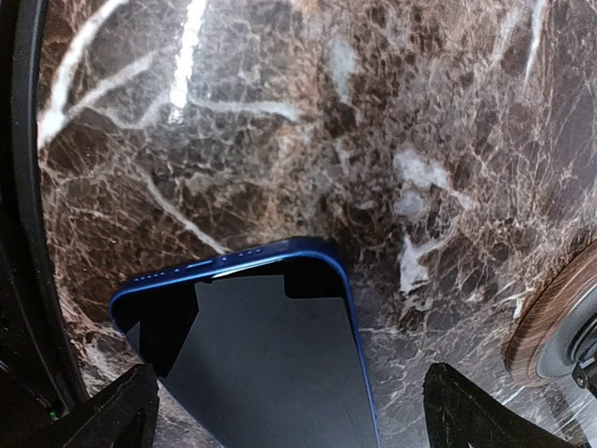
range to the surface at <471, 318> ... 9.7 cm
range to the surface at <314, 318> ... 9.0 cm
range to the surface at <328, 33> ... 5.7 cm
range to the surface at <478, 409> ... 6.2 cm
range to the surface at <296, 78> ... 6.2 cm
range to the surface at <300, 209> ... 7.7 cm
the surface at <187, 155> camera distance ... 7.0 cm
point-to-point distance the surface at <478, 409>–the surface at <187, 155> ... 9.5 cm
